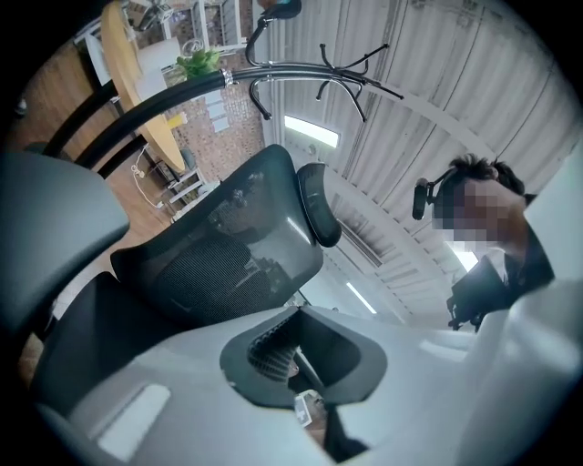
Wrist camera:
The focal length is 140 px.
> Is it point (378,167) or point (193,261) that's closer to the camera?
Point (193,261)
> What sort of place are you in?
An indoor office or workshop
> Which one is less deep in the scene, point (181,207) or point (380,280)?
Point (181,207)
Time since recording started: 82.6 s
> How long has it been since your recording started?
82.6 s
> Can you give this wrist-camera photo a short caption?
Tilted fisheye view of a workspace
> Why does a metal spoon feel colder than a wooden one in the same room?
Metal conducts heat away from your hand faster than wood does.
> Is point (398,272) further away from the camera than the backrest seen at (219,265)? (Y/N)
Y
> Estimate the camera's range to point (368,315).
10.6 ft
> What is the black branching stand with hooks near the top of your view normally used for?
It is normally used for hanging up coats, hats and bags.
